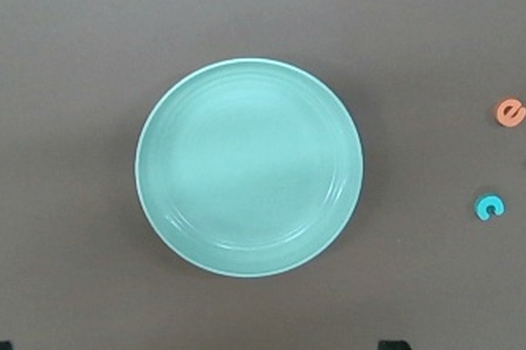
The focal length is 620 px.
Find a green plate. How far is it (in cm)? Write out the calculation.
Pixel: (251, 148)
Edge pixels: (137, 167), (362, 167)
Span in pixels = 362 - 137 = 225 px
True span ~ 19.6 cm
Distance = focal length * true span / span in pixels = 620 * 19.6 / 225 = 54.0 cm
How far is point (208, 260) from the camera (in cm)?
55.1
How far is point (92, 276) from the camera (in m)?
0.575
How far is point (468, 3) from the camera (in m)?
0.535
